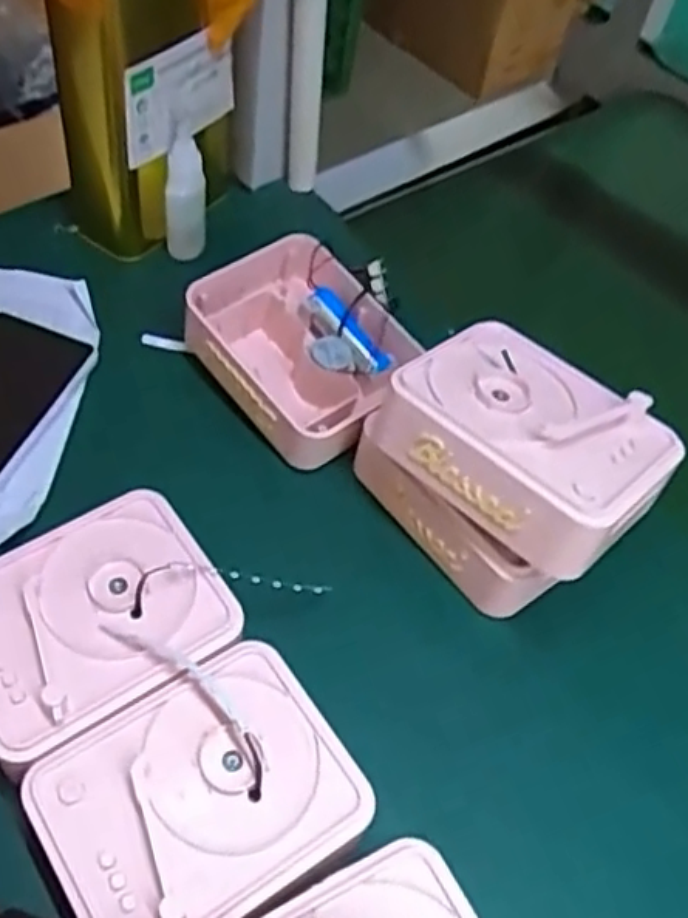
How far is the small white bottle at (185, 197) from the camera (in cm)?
59.2
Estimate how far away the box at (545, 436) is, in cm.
44.3
